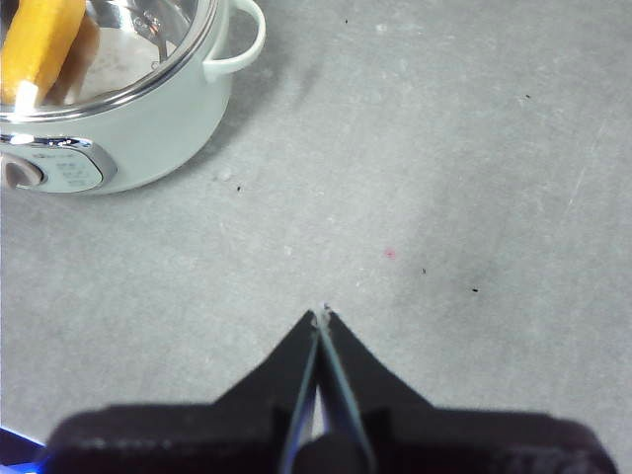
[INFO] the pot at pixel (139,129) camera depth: 0.32 meters
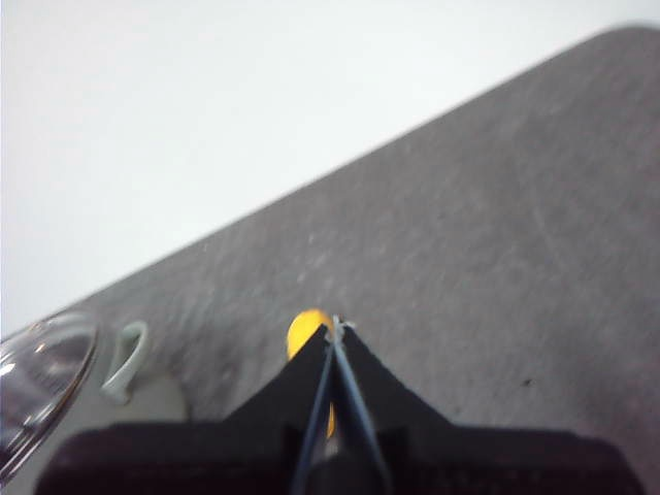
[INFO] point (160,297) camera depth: 0.74 meters
